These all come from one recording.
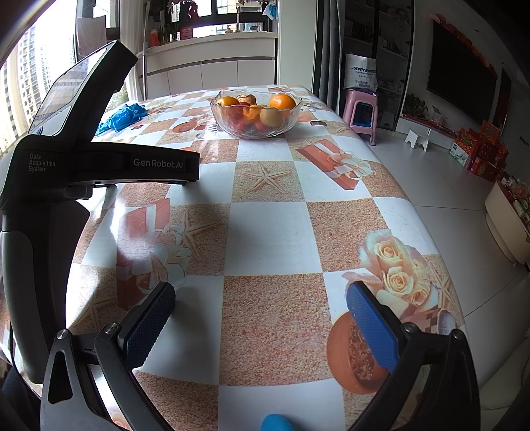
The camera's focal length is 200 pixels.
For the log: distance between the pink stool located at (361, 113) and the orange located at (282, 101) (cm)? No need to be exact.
160 centimeters
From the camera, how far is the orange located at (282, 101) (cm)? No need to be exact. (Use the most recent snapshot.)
22 centimeters
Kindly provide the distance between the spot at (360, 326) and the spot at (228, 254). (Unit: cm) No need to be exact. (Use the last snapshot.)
9 centimeters
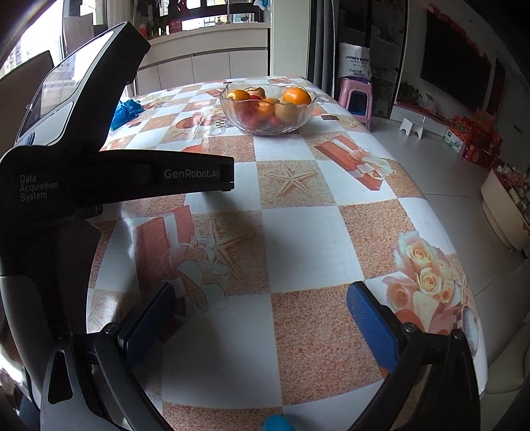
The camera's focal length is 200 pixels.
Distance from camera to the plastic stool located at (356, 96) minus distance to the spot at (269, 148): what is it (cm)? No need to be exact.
106 centimeters
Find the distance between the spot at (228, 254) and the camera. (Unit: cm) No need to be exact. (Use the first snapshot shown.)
13 centimeters
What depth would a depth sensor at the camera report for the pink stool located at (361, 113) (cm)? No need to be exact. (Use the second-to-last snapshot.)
135 centimeters
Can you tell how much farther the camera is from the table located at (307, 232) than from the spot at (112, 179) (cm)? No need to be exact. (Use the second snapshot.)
8 centimeters
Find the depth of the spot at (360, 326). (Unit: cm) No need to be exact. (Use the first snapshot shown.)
9 centimeters
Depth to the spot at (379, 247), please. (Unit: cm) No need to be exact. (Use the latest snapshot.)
13 centimeters
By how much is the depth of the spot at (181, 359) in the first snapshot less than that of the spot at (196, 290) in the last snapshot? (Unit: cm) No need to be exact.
3 centimeters
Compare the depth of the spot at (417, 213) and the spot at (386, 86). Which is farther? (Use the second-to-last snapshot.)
the spot at (386, 86)
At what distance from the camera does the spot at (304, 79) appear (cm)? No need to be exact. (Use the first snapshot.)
119 centimeters
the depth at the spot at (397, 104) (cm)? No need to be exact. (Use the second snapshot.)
152 centimeters
